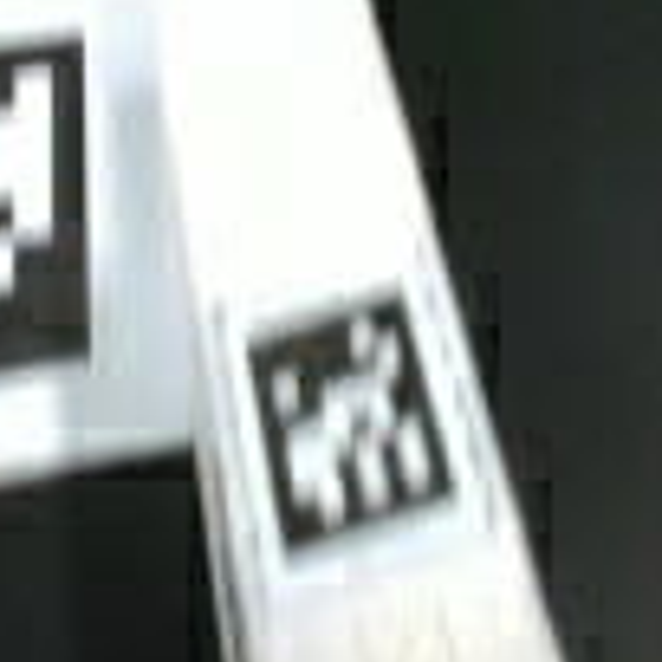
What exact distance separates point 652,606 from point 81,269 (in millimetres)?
92

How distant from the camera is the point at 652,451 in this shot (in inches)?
6.06

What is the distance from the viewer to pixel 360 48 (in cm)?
14.3

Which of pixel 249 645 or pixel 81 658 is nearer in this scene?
pixel 249 645

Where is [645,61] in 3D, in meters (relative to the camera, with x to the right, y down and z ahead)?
(0.058, -0.028, 0.192)

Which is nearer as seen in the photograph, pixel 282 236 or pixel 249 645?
pixel 249 645

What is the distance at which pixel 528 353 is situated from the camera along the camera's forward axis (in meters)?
0.161

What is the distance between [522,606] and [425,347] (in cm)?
2.3

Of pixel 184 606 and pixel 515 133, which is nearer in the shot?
pixel 184 606

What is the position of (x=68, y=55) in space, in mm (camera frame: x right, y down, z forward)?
(-48, -28, 187)

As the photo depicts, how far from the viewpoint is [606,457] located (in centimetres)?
15.3

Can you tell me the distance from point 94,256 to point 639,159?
9.4cm

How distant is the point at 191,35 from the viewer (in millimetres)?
143

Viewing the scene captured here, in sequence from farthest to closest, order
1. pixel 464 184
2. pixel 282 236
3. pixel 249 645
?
pixel 464 184 > pixel 282 236 > pixel 249 645

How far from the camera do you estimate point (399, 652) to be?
103 millimetres

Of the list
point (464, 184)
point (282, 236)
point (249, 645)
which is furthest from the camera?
point (464, 184)

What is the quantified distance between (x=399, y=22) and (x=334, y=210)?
69 millimetres

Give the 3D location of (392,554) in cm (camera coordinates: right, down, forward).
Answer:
(0.7, 1.3, 10.8)

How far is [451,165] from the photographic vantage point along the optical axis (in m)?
0.178

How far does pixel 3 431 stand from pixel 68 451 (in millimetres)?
10

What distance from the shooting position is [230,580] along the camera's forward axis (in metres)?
0.117

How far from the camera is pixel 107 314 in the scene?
6.34 inches

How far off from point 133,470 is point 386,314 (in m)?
0.046
